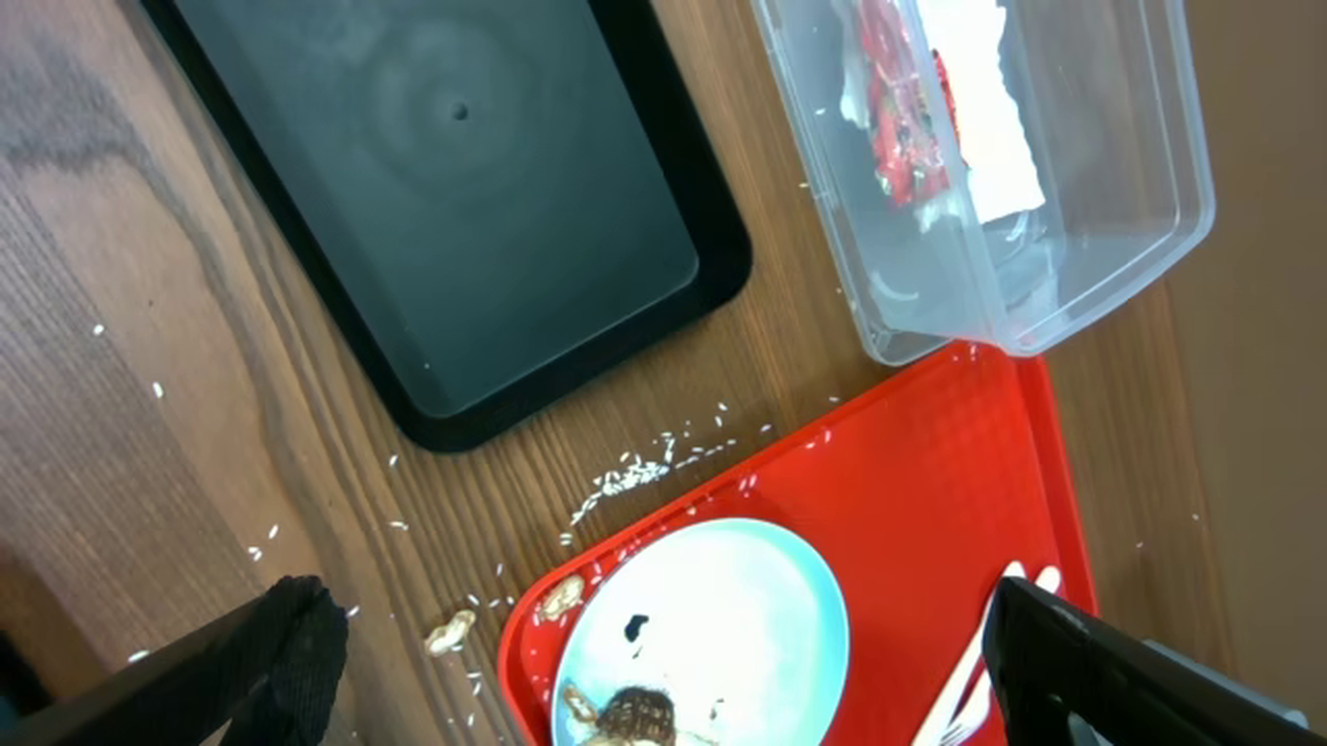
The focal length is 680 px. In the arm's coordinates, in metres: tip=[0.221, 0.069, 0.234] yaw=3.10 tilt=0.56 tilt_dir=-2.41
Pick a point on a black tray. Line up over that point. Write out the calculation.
Black tray: at (471, 146)
Where the gripper would land: (447, 407)
Offset right in the image ≈ 0.013 m
Offset up in the image ≈ 0.125 m
Image right, in the arm's axes = (cos(yaw), sin(yaw)) = (cos(3.10), sin(3.10)) = (-0.999, 0.042)
Image up, in the arm's axes = (-sin(yaw), cos(yaw)) = (-0.042, -0.999)
Move = offset right * image right + offset up * image up = 0.013 * (-0.999, 0.042) + 0.125 * (-0.042, -0.999) = (-0.018, -0.124) m
Target = tip + move = (0.221, 0.069) + (-0.018, -0.124) = (0.203, -0.055) m
Length of the move = sqrt((-0.018)^2 + (-0.124)^2) = 0.125 m
Lined up before the move (within 0.02 m)? 0.125 >= 0.02, so no
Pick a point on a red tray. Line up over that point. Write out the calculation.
Red tray: at (919, 485)
Where the gripper would land: (447, 407)
Offset right in the image ≈ 0.300 m
Offset up in the image ≈ -0.066 m
Image right, in the arm's axes = (cos(yaw), sin(yaw)) = (cos(3.10), sin(3.10)) = (-0.999, 0.042)
Image up, in the arm's axes = (-sin(yaw), cos(yaw)) = (-0.042, -0.999)
Move = offset right * image right + offset up * image up = 0.300 * (-0.999, 0.042) + (-0.066) * (-0.042, -0.999) = (-0.297, 0.079) m
Target = tip + move = (0.221, 0.069) + (-0.297, 0.079) = (-0.076, 0.148) m
Length of the move = sqrt((-0.297)^2 + 0.079^2) = 0.307 m
Lined up before the move (within 0.02 m)? 0.307 >= 0.02, so no
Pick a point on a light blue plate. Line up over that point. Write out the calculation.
Light blue plate: at (739, 649)
Where the gripper would land: (447, 407)
Offset right in the image ≈ 0.160 m
Offset up in the image ≈ -0.148 m
Image right, in the arm's axes = (cos(yaw), sin(yaw)) = (cos(3.10), sin(3.10)) = (-0.999, 0.042)
Image up, in the arm's axes = (-sin(yaw), cos(yaw)) = (-0.042, -0.999)
Move = offset right * image right + offset up * image up = 0.160 * (-0.999, 0.042) + (-0.148) * (-0.042, -0.999) = (-0.154, 0.155) m
Target = tip + move = (0.221, 0.069) + (-0.154, 0.155) = (0.067, 0.224) m
Length of the move = sqrt((-0.154)^2 + 0.155^2) = 0.218 m
Lined up before the move (within 0.02 m)? 0.218 >= 0.02, so no
